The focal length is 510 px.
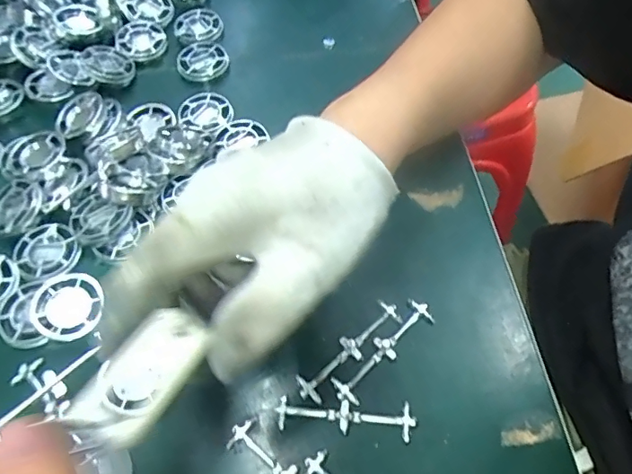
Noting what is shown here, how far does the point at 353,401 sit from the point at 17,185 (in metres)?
0.253

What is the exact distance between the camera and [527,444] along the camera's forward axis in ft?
0.848

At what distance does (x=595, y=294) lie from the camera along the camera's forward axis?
0.381 meters

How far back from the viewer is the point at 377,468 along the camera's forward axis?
0.835 ft

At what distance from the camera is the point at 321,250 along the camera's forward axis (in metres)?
0.209

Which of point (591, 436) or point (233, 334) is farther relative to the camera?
point (591, 436)

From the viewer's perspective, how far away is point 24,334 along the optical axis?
28.9cm

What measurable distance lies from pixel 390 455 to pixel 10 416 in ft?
0.638

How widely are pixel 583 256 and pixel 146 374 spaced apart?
369 millimetres

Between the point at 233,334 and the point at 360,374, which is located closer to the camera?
the point at 233,334

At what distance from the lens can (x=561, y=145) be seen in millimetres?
1002

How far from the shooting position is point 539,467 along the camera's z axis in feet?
0.835

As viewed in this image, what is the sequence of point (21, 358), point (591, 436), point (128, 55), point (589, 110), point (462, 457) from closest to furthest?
point (462, 457) → point (21, 358) → point (591, 436) → point (128, 55) → point (589, 110)

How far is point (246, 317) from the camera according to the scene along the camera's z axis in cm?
19.3

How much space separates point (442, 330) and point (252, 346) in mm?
140

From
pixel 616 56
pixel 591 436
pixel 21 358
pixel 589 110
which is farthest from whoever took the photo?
pixel 589 110

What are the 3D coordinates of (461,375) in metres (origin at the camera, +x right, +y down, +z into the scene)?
(0.080, 0.076, 0.280)

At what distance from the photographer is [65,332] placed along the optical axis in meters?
0.283

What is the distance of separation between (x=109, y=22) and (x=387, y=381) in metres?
0.360

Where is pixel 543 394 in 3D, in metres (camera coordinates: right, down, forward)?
(0.121, 0.084, 0.272)

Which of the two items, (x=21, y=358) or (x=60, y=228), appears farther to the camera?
(x=60, y=228)

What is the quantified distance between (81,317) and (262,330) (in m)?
0.146

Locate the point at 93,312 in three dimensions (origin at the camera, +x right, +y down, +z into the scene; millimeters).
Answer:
(-126, 43, 292)
